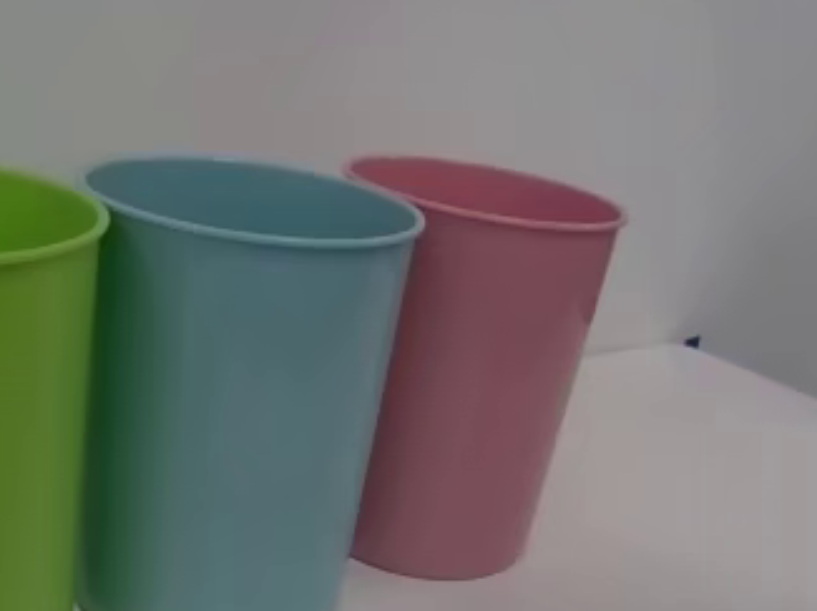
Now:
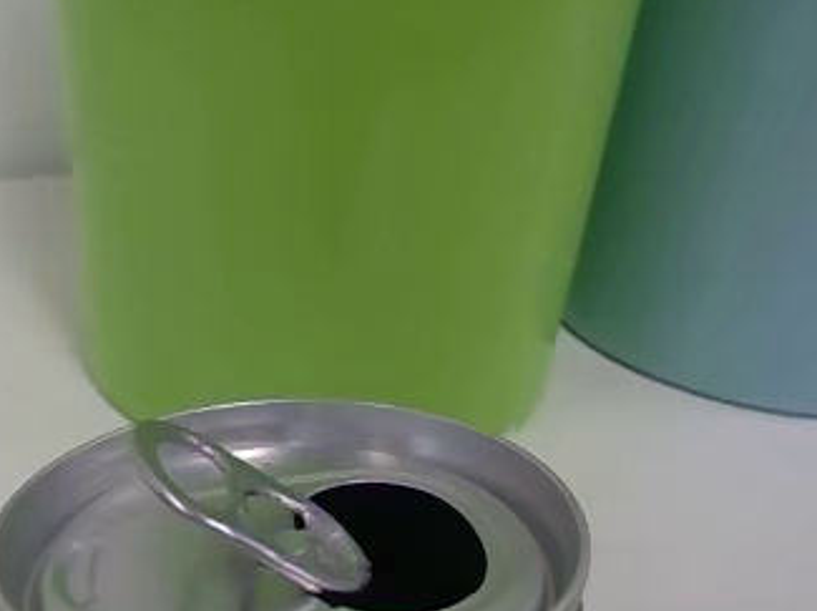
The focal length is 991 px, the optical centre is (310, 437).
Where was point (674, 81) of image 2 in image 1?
[115, 477]
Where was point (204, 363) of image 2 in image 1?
out of view
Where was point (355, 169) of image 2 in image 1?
out of view
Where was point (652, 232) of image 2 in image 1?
[118, 559]
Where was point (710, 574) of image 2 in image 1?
out of view
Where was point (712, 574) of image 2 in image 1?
out of view
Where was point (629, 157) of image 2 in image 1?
[99, 514]
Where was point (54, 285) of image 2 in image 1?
out of view
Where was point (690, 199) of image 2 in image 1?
[135, 543]
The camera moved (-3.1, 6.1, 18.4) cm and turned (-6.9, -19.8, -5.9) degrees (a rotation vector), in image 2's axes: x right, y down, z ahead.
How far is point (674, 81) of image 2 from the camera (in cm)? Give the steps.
Same point in image 1: (115, 477)
Lens distortion: small
Corrected for the turn = (115, 477) rotated by (6.9, 19.8, 5.9) degrees = (464, 354)
Shift in y = 354 − 81 = 273 px
Pixels from centre = 354 − 437 = -83 px
Depth = (focal length × move down − pixels from centre × move ahead) ÷ shift = (991 × 6.1 − (-83) × 18.4) ÷ 273 = (6045.1 − (-1527.2)) ÷ 273 = 7572.3 ÷ 273 = 27.7 cm
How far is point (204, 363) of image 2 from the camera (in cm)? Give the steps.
Same point in image 1: out of view, so can't triangulate
Estimated depth ≈ 25.1 cm
